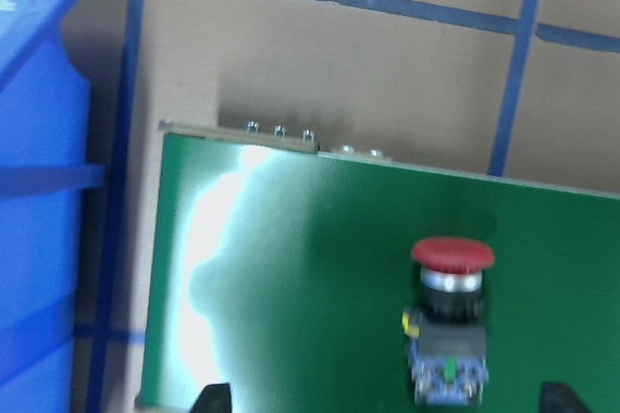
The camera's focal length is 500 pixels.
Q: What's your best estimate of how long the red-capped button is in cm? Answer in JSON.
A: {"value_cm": 4}
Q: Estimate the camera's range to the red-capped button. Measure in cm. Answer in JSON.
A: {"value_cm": 25}
